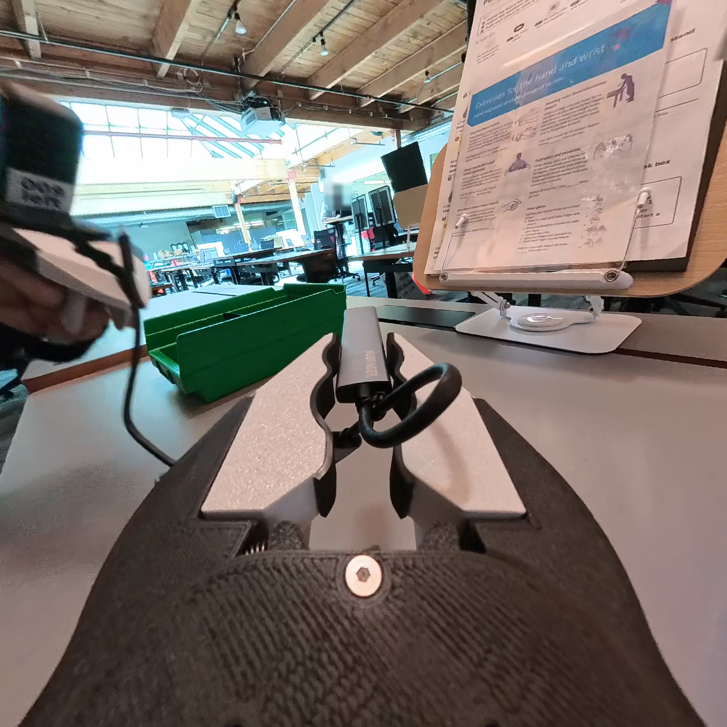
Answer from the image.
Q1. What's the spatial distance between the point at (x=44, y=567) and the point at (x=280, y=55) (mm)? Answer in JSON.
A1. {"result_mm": 5790}

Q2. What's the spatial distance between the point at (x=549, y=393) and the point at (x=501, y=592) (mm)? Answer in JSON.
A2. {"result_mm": 323}

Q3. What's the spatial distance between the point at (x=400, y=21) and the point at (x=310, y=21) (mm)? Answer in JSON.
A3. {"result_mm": 1291}

